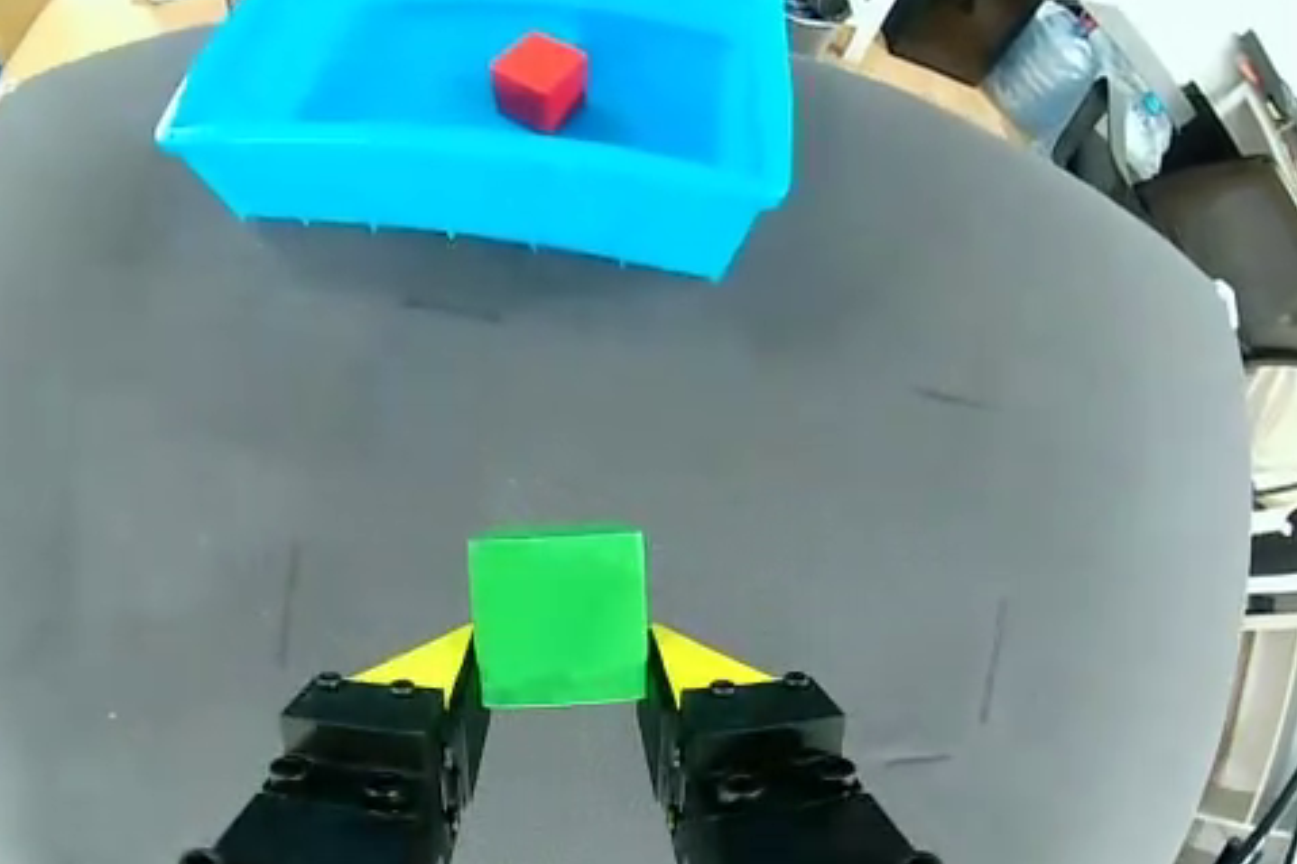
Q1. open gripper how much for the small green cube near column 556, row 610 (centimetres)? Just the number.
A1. 3.3

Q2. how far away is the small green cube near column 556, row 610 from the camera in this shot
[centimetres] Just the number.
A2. 10.3

